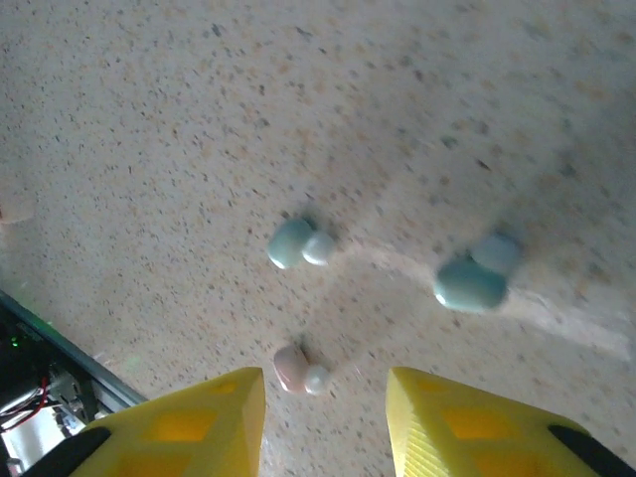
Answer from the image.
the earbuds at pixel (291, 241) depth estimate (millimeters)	146
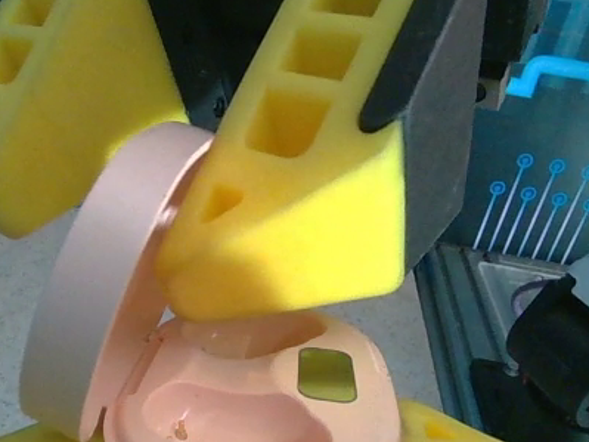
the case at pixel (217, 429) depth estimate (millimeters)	75
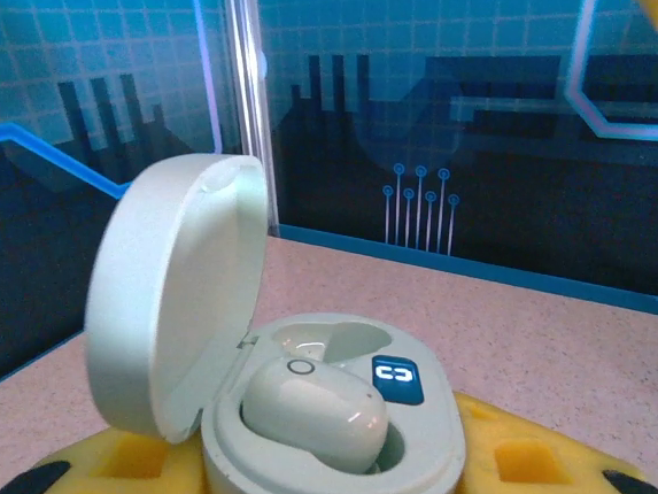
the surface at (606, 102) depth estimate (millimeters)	543
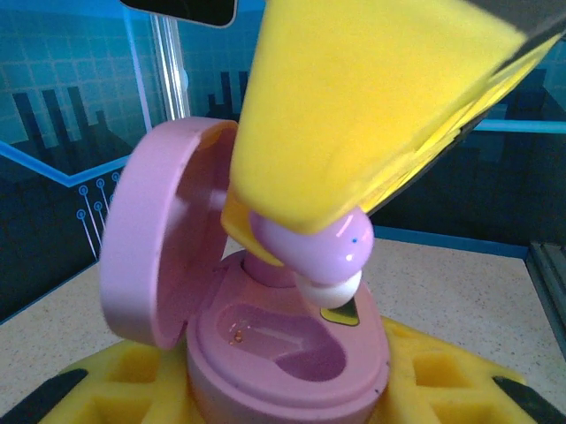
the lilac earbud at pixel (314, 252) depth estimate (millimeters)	50
